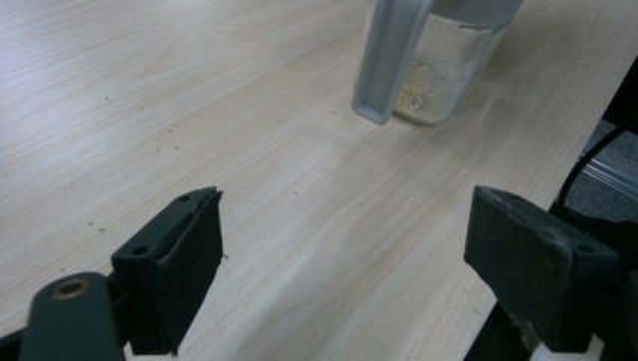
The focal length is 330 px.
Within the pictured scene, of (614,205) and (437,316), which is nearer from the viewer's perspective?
(437,316)

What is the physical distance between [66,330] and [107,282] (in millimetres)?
13

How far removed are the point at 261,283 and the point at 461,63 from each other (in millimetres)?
150

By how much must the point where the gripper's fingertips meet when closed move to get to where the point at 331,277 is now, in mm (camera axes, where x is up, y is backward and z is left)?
(-36, -32, 4)

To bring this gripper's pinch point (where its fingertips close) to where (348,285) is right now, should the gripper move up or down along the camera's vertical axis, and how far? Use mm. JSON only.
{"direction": "down", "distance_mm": 39}

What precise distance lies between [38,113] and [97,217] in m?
0.087

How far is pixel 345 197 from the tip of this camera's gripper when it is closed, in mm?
58

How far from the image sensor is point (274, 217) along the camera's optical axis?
0.160m

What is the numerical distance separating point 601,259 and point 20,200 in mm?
215

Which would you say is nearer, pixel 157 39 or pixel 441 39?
pixel 441 39

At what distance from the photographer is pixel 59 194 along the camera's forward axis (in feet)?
0.515

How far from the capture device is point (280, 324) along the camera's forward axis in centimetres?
13.2

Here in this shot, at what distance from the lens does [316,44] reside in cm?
25.1

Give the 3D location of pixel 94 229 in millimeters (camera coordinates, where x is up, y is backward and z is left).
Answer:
(-22, -149, 103)

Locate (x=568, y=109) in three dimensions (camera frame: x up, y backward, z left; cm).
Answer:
(5.1, -23.2, -17.8)

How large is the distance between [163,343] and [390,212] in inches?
4.85

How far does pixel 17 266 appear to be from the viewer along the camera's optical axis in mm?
136

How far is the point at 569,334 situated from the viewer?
0.066 metres

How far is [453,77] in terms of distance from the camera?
0.179 meters

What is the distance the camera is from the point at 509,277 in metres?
0.079

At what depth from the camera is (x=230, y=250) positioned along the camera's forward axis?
14.8 cm

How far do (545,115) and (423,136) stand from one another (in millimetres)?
97

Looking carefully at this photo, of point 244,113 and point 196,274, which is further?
point 244,113

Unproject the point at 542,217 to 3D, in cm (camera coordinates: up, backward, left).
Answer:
(-0.8, -7.5, -5.1)

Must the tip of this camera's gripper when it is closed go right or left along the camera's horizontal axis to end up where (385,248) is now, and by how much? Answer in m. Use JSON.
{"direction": "right", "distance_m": 0.022}

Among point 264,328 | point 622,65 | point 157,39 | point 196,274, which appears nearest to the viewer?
point 196,274

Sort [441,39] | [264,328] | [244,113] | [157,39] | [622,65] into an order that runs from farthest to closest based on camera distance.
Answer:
[622,65]
[157,39]
[244,113]
[441,39]
[264,328]
